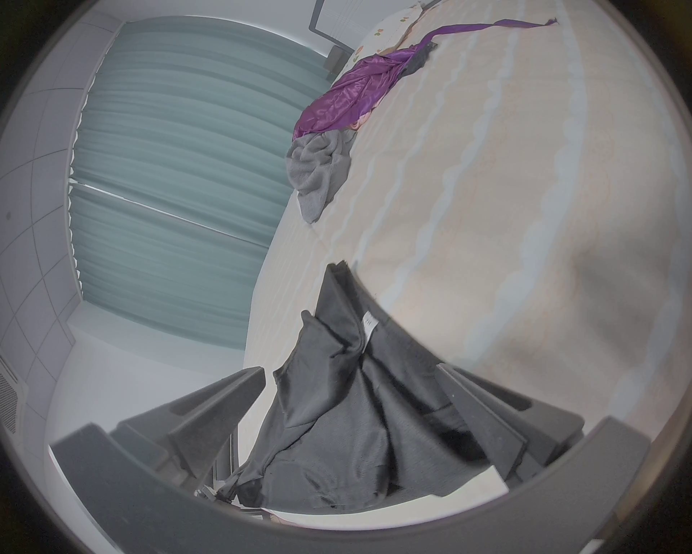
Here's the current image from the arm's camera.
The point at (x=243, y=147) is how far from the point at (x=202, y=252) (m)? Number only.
1.02

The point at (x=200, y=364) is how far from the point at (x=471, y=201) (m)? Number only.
2.80

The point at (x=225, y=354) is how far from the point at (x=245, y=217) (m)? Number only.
1.85

